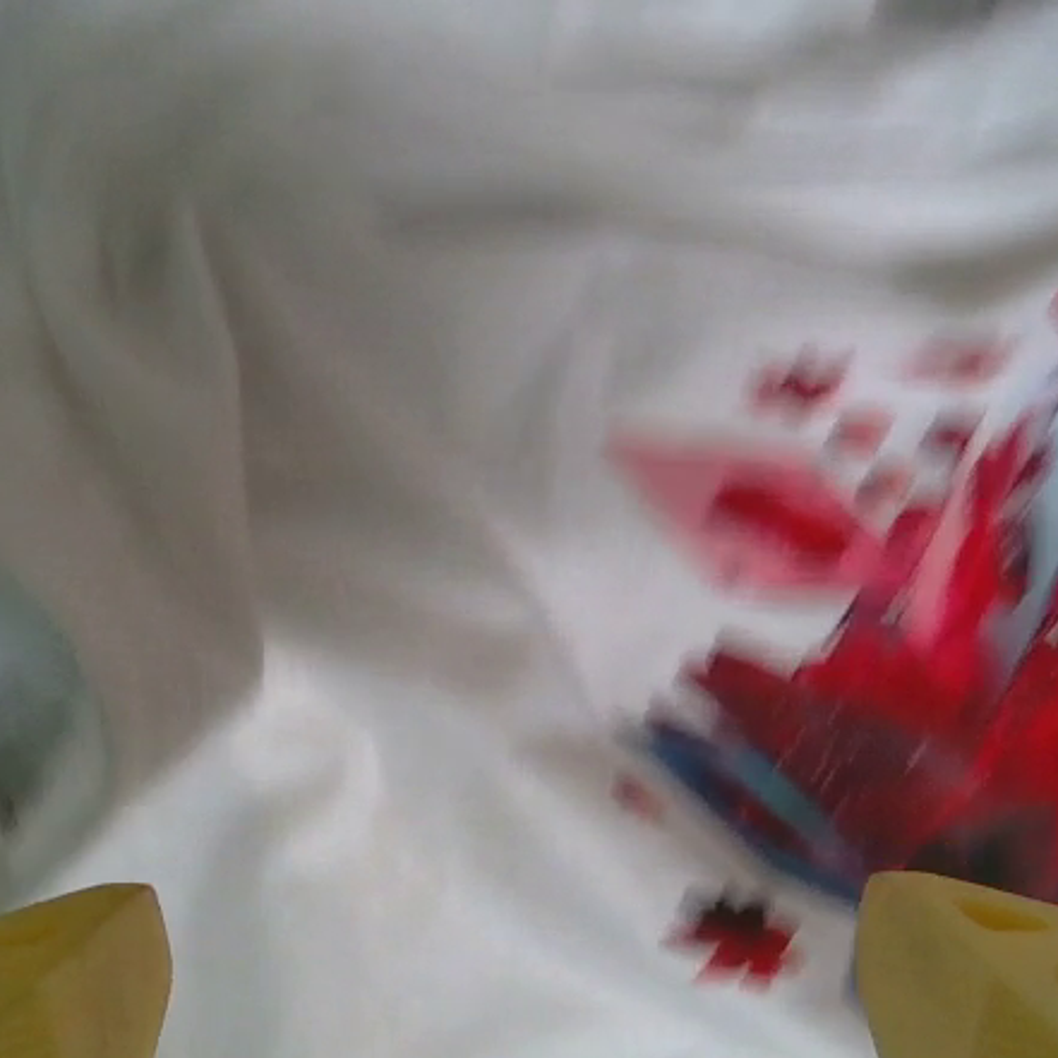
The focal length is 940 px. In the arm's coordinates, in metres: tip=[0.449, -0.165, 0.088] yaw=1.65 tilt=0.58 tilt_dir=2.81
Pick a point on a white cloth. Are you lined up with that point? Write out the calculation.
White cloth: at (262, 329)
Going straight down, the gripper lands at: (406, 805)
Error right in the picture ≈ -0.025 m
Error up in the picture ≈ 0.081 m
Picture right, in the arm's axes = (cos(yaw), sin(yaw)) = (cos(1.65), sin(1.65)) = (-0.079, 0.997)
Picture up, in the arm's axes = (-sin(yaw), cos(yaw)) = (-0.997, -0.079)
Move = error right × picture right + error up × picture up = -0.025 × (-0.079, 0.997) + 0.081 × (-0.997, -0.079) = (-0.079, -0.031) m
Goal = tip + move = (0.449, -0.165) + (-0.079, -0.031) = (0.370, -0.196) m
Length of the move = √((-0.079)² + (-0.031)²) = 0.085 m
Lined up (within 0.02 m)? 0.085 ≥ 0.02, so no
